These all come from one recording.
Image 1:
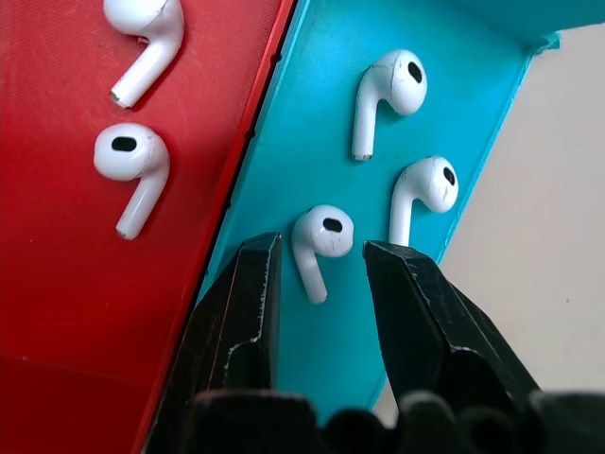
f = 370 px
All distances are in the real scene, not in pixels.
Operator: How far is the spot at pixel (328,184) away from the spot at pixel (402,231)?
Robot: 1.1 inches
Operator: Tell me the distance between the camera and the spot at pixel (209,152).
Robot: 4.2 inches
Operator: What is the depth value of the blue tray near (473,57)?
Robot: 4.4 inches
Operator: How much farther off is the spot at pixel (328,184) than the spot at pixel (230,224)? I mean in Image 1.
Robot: 1.3 inches
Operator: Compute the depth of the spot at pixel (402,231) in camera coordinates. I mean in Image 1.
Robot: 4.5 inches
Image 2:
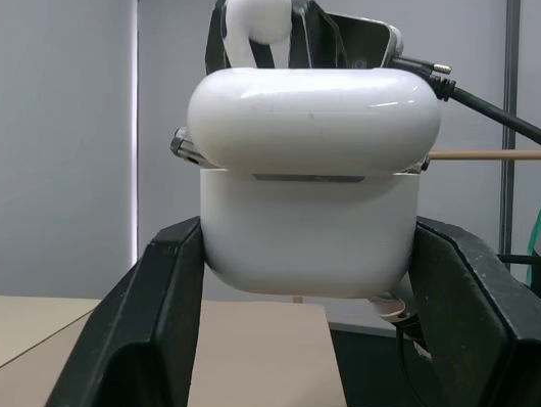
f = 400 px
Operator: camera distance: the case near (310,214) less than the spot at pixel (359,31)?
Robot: yes
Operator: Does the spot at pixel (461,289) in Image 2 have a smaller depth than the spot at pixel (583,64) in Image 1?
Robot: yes
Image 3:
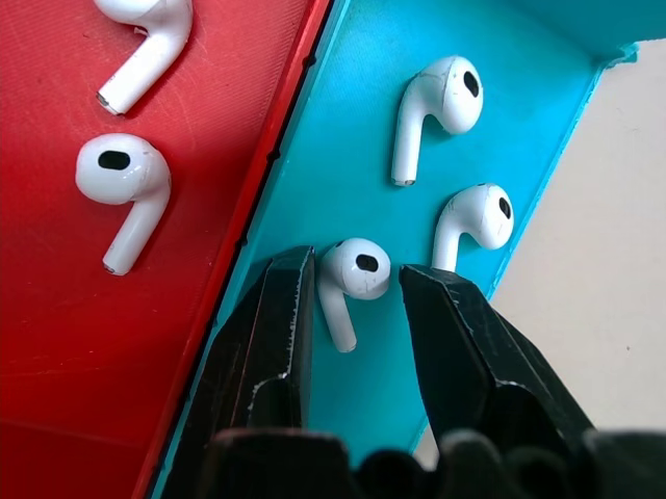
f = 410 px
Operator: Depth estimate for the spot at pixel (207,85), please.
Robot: 3.6 inches
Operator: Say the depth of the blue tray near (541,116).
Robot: 4.3 inches
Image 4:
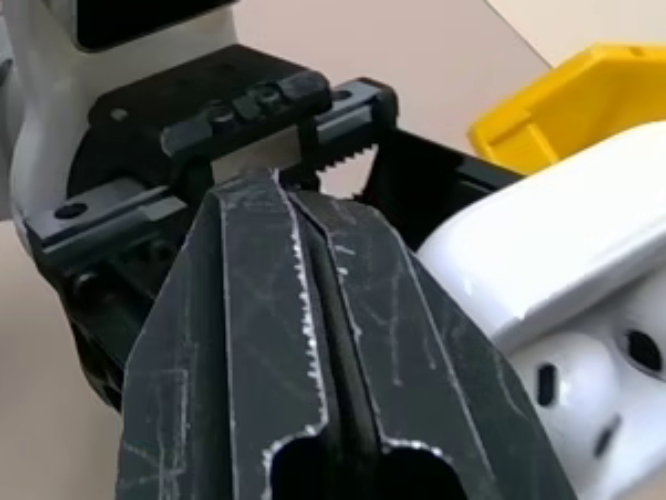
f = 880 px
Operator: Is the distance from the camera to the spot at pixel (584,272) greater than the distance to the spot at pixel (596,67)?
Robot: no
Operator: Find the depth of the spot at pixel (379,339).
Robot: 2.7 inches
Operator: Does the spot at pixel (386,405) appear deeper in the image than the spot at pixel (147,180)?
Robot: no
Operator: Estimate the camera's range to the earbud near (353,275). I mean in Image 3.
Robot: 3.8 inches
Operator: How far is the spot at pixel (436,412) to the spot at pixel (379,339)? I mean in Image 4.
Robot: 0.3 inches
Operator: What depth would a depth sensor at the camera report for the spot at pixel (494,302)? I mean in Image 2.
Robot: 2.5 inches
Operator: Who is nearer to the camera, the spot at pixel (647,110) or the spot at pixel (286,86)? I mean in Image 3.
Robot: the spot at pixel (286,86)
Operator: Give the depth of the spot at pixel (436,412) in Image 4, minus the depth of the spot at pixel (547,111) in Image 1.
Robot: -2.2 inches
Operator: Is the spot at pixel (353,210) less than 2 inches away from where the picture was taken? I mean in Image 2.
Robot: no
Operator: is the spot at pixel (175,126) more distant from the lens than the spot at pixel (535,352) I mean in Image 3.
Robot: yes
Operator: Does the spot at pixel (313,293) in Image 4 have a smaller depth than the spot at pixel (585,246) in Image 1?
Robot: yes
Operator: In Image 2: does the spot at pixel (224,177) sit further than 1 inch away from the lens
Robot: yes
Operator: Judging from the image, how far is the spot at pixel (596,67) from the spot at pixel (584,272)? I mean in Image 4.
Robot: 11.0 inches
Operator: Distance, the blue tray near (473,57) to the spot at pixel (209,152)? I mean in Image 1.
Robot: 3.3 inches
